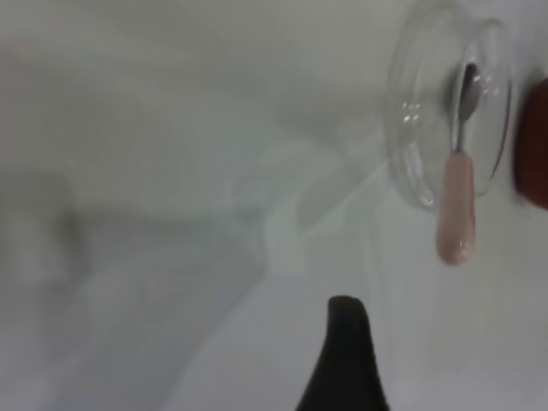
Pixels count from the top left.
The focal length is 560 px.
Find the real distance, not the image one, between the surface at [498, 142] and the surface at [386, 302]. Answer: 14.7 cm
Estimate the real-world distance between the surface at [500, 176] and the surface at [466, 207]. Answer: 19.7 cm
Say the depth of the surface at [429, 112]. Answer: 26.7 cm
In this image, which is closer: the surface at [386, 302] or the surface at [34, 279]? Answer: the surface at [34, 279]
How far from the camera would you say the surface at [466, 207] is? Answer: 18.2 cm
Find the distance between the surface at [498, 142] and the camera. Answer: 34.7 cm
